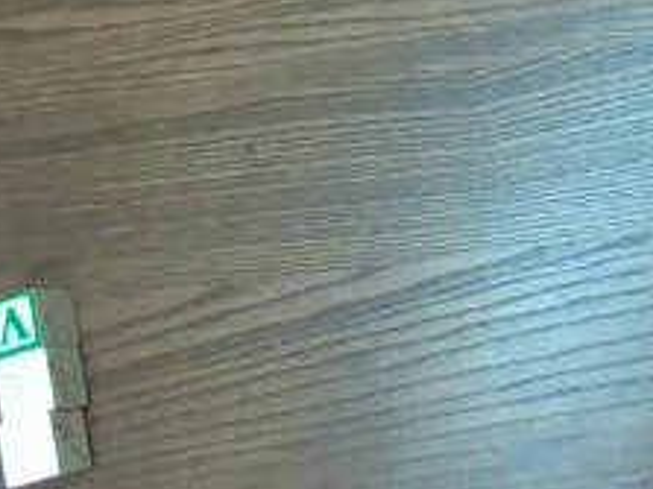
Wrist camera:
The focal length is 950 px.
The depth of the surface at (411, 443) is 45.0 cm.
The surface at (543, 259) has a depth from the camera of 43.5 cm.
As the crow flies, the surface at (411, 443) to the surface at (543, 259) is 10.6 cm.
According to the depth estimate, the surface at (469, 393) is 44.2 cm from the camera.
